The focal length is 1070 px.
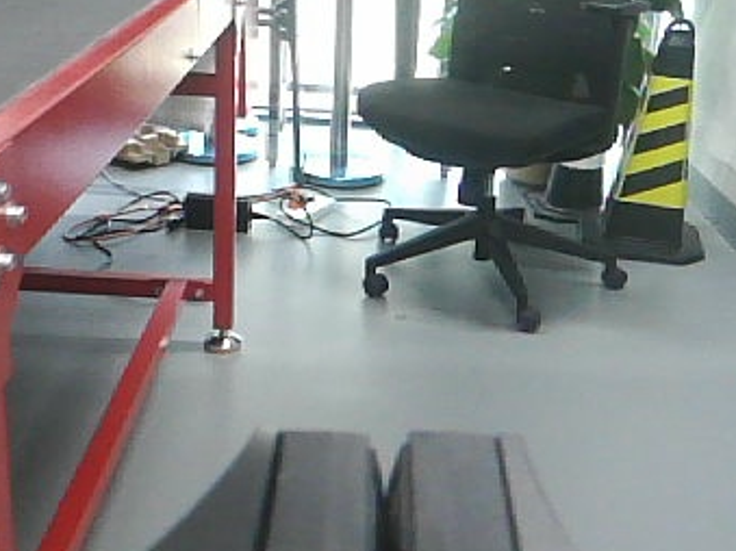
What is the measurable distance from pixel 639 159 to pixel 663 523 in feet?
4.376

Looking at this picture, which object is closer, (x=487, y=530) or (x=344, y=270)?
(x=487, y=530)

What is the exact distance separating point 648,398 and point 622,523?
44.0 cm

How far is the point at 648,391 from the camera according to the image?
82.71 inches

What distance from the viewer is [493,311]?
243.8 centimetres

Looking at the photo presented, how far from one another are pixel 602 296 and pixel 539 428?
692 mm

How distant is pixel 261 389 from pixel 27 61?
114.2cm

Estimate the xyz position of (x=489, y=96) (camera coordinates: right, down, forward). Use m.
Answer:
(0.280, -0.414, 2.455)

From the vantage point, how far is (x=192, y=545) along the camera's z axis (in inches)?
3.82

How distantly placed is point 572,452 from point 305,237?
1170mm

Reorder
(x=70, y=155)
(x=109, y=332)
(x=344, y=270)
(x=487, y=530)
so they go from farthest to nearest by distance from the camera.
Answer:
(x=344, y=270), (x=109, y=332), (x=70, y=155), (x=487, y=530)

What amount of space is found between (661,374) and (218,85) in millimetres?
1053

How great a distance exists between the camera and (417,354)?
220.6 cm

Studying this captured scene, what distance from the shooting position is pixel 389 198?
124.27 inches

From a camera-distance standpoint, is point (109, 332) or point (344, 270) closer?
point (109, 332)

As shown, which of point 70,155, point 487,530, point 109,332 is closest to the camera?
point 487,530

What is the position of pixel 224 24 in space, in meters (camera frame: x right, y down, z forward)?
(-0.242, -0.425, 1.804)

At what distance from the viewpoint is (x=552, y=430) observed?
1.940 m

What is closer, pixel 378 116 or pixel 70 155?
pixel 70 155

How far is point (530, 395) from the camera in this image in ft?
6.766

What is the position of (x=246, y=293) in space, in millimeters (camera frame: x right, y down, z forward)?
(-281, 42, 2466)

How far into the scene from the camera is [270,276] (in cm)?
257.0

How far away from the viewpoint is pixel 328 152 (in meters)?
3.409
